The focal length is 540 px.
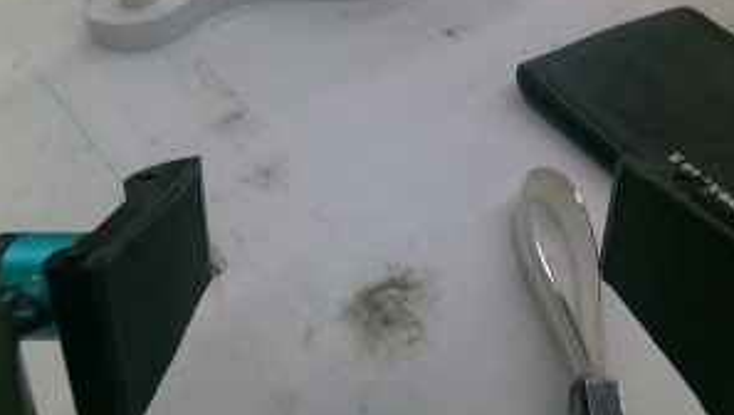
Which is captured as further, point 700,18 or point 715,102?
point 700,18

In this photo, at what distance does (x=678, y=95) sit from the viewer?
0.218 m

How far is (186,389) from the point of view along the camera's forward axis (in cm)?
15.9

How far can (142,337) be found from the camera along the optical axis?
0.078 m

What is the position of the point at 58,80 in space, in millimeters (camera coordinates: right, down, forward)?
(-150, -62, 254)

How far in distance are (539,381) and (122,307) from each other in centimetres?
12.6

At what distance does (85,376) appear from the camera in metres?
0.072

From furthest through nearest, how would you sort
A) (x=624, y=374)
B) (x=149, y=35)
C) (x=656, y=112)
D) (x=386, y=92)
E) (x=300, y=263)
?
1. (x=149, y=35)
2. (x=386, y=92)
3. (x=656, y=112)
4. (x=300, y=263)
5. (x=624, y=374)

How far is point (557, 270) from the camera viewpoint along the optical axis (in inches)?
7.12

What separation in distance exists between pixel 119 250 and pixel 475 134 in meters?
0.175

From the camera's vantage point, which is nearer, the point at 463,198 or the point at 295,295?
the point at 295,295

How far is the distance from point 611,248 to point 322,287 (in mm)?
98

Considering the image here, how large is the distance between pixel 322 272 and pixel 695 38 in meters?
0.201

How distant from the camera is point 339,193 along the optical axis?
20.6 centimetres

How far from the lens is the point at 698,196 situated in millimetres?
86

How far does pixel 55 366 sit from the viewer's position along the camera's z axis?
164mm

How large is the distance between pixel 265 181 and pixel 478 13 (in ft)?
0.509

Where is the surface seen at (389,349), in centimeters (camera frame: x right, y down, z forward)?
(0.7, 4.3, 16.6)

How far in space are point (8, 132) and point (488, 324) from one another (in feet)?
0.710

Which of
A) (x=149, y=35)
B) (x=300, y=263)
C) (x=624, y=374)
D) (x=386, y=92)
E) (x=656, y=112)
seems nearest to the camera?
(x=624, y=374)

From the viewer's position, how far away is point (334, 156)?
21.8 centimetres

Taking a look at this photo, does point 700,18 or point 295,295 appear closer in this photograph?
point 295,295

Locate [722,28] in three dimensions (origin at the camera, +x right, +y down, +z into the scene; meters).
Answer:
(0.182, -0.092, 0.271)
